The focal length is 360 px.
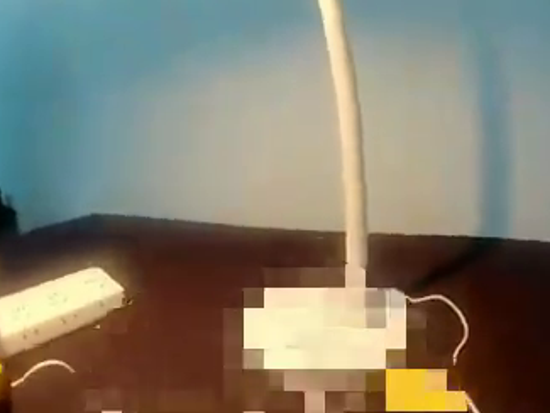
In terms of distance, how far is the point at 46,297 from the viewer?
0.31 meters

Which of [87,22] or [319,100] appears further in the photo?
[87,22]

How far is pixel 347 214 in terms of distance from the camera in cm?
28.7

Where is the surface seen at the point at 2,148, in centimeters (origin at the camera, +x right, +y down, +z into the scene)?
(-117.9, -27.4, 123.6)

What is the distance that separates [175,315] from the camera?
338 mm

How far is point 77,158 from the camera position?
0.94 meters

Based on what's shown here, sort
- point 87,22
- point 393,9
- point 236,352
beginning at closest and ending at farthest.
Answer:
point 236,352 → point 393,9 → point 87,22

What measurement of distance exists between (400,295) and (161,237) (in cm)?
45.3

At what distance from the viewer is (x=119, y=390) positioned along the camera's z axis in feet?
0.72

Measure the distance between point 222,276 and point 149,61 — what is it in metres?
0.55

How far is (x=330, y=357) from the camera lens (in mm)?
245

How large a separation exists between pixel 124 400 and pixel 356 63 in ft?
1.74

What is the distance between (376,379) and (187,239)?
1.505ft

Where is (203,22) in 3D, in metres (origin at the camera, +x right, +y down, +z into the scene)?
(-0.124, -0.365, 0.636)

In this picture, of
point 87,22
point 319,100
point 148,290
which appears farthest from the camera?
point 87,22

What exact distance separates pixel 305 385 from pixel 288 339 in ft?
0.17

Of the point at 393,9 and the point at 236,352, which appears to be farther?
the point at 393,9

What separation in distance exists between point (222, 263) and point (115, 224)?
0.42 metres

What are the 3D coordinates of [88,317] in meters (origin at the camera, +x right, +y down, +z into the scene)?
(-0.182, 0.113, 0.312)

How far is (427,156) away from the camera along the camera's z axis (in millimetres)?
506

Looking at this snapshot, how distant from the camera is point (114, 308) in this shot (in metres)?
0.34

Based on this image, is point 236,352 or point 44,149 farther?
point 44,149

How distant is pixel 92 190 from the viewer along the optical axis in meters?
0.93
